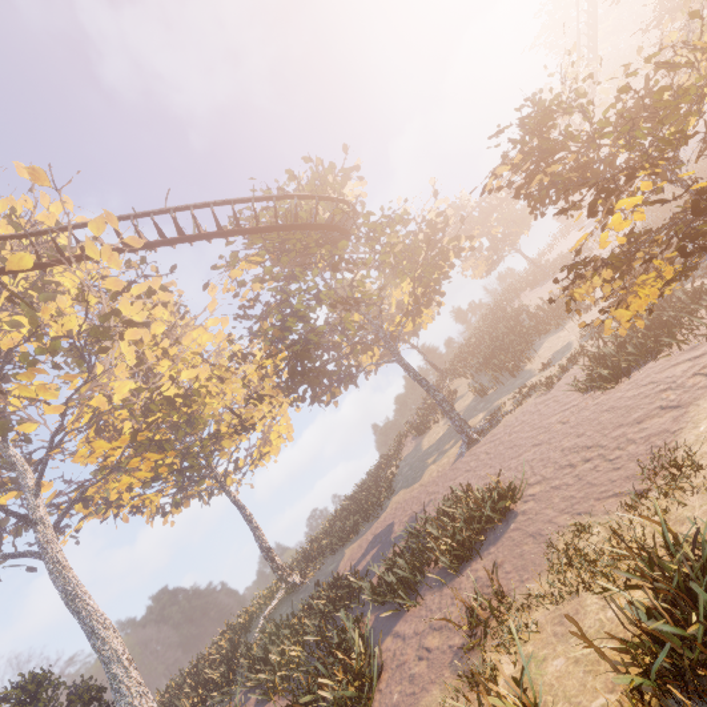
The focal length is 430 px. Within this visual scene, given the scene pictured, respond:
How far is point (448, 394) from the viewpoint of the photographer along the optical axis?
3745 cm

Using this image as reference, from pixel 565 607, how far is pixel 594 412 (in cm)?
750

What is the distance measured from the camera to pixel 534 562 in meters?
9.71

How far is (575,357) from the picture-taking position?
20635 mm

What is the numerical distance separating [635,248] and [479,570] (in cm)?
841

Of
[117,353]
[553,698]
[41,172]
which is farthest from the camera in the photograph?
[117,353]

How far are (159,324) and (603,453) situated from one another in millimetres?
26570

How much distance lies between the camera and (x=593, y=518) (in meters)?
9.56

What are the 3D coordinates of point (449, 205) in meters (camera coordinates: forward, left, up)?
(44.93, -10.20, 15.58)

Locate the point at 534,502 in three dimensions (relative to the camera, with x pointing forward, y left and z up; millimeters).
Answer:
(11685, -5068, -4162)

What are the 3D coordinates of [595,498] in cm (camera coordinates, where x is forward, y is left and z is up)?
(1008, -587, -351)

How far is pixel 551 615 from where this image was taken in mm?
7973

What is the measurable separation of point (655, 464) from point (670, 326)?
5771mm

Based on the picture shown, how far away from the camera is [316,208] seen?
20.4 metres

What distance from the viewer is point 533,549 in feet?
33.2

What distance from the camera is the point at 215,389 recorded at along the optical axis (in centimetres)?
3151

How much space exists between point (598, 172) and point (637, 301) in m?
3.41

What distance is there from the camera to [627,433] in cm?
1124

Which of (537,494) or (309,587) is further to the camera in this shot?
(309,587)

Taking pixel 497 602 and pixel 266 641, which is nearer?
pixel 497 602

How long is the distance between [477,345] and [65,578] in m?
34.5

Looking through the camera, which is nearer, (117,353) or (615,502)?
(615,502)

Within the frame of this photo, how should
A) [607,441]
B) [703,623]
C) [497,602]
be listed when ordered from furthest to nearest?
[607,441], [497,602], [703,623]
